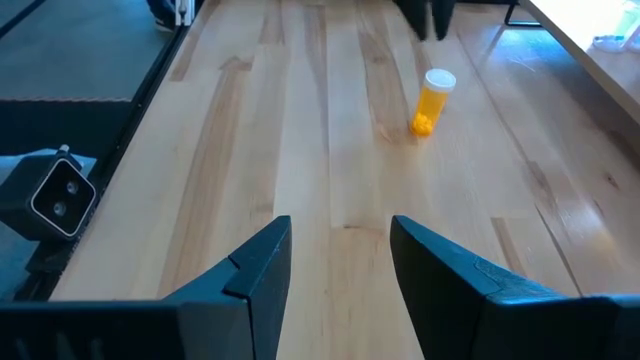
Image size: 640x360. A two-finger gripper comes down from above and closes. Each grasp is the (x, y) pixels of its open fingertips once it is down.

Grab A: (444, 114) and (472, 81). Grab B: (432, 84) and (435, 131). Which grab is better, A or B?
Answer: B

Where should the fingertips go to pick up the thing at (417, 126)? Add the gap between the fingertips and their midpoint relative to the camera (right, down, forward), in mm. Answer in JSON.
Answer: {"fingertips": [[405, 99], [456, 114]], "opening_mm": 47, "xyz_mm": [103, -69, 302]}

